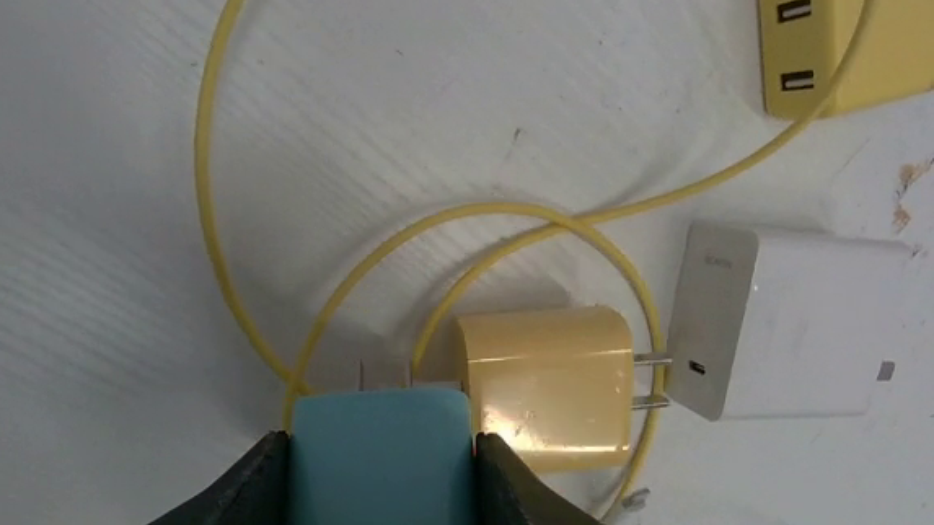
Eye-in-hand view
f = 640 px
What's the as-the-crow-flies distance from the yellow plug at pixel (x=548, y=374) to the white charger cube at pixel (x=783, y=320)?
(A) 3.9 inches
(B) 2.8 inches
(B)
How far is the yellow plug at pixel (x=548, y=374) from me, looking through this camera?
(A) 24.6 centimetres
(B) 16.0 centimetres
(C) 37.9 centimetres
(B)
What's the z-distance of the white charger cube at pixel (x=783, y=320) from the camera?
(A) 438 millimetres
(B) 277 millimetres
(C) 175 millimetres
(C)
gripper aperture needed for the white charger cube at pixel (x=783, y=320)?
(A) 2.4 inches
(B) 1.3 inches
(A)
